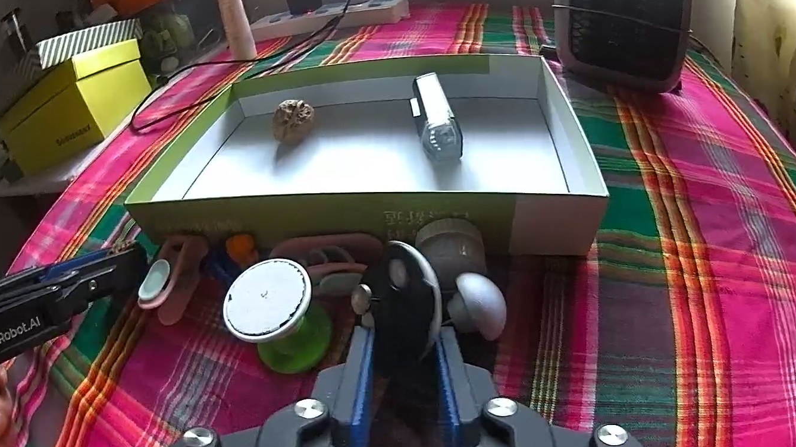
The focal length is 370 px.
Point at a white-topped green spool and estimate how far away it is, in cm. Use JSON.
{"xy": [272, 305], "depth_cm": 11.6}
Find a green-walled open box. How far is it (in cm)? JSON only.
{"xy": [319, 213], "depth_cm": 15.0}
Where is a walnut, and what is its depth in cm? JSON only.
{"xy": [294, 119], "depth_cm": 22.0}
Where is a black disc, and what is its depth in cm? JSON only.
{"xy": [406, 308], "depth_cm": 11.1}
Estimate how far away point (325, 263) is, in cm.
14.5
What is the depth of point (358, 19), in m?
0.421
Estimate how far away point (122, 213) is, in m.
0.227
